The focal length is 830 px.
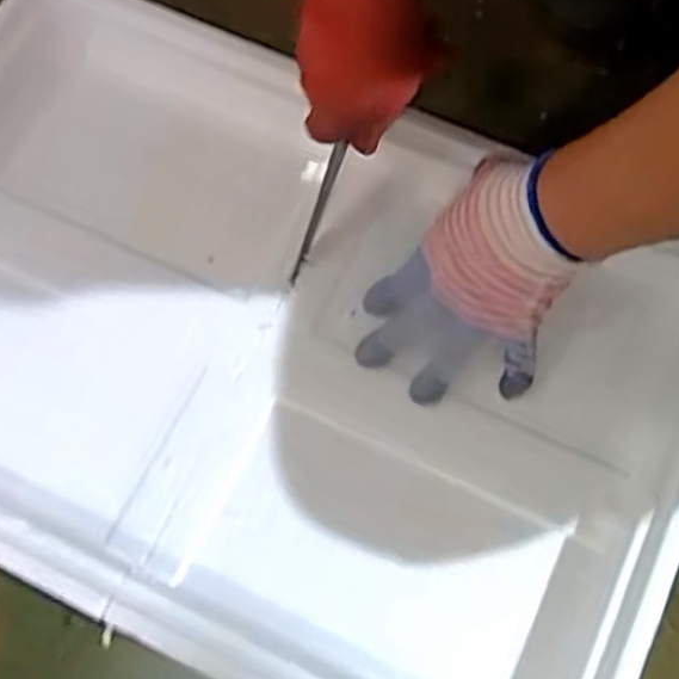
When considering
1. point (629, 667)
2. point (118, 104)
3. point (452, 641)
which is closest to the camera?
point (629, 667)

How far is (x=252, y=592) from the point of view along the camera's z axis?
1.576 ft

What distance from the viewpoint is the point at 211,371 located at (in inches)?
20.70

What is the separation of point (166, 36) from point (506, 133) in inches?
9.92

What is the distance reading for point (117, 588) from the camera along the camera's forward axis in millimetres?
445

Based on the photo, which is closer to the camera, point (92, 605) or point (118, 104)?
point (92, 605)

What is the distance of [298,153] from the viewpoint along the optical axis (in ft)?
1.868

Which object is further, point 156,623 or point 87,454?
point 87,454

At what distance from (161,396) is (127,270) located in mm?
98

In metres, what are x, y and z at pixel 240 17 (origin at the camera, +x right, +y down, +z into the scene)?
(-0.075, -0.247, 0.633)

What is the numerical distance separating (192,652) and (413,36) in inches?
13.54

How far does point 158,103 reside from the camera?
23.25 inches

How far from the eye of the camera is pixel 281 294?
0.540 m

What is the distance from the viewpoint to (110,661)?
19.35 inches

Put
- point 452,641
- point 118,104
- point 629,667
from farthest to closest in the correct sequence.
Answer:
point 118,104 → point 452,641 → point 629,667

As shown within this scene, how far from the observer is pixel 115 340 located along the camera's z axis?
0.543 meters

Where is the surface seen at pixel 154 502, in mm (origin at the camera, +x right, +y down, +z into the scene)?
(-109, 96, 498)

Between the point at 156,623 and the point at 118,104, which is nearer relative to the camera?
the point at 156,623

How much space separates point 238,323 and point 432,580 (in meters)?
0.198

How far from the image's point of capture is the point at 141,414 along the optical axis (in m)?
0.518

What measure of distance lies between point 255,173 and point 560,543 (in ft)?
1.018

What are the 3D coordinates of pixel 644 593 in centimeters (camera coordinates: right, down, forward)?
(16.0, 13.3, 43.4)

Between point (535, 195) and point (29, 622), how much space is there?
14.88 inches
